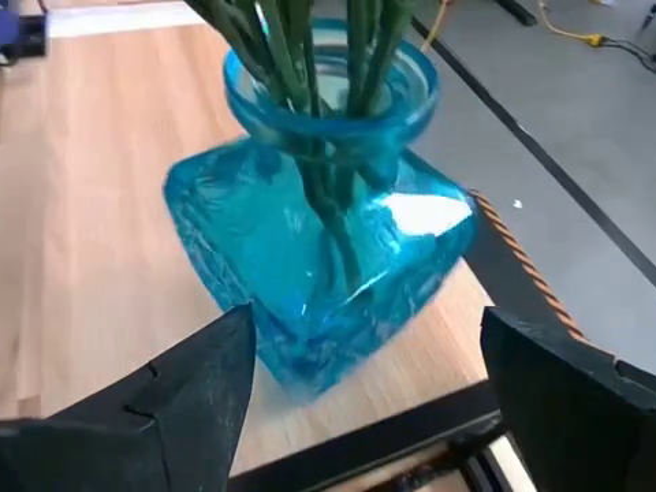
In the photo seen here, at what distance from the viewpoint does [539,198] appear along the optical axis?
1.729 meters

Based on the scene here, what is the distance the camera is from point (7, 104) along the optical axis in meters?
0.507

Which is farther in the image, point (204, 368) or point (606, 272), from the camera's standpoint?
point (606, 272)

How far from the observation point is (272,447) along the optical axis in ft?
0.983

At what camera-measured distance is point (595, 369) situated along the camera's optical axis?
0.070 metres

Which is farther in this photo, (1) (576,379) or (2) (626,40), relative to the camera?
(2) (626,40)

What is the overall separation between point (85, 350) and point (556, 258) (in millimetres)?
1570

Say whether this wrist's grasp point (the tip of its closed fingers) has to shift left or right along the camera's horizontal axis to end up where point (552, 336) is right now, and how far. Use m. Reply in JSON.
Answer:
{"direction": "right", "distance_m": 0.032}

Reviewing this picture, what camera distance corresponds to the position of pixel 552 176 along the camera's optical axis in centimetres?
181.3

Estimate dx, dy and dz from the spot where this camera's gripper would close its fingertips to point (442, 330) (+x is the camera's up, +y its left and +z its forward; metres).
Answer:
(-0.050, -0.081, 0.249)

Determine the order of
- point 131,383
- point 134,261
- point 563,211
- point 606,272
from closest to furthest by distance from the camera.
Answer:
1. point 131,383
2. point 134,261
3. point 606,272
4. point 563,211

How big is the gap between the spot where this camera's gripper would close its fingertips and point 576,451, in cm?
5.0

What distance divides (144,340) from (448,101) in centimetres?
204.8

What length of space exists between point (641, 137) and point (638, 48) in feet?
3.079

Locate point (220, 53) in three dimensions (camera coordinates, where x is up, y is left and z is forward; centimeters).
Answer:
(26.3, 14.7, 60.5)

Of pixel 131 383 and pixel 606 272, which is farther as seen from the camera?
pixel 606 272

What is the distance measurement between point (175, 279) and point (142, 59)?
0.362 metres

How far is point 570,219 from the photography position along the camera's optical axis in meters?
1.670

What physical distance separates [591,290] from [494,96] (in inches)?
43.94

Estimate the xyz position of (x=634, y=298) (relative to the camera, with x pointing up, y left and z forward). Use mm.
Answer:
(-177, -1032, 1461)

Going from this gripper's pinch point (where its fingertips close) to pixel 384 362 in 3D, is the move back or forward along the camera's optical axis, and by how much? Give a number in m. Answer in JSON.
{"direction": "forward", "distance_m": 0.235}

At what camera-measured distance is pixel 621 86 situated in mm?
2289

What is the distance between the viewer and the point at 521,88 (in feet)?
7.275

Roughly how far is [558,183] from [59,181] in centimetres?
182.4

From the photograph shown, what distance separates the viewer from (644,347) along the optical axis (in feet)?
4.434

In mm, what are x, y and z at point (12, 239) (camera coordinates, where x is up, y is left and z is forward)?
(5, 278, 391)

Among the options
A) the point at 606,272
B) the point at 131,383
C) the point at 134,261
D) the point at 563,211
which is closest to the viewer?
the point at 131,383
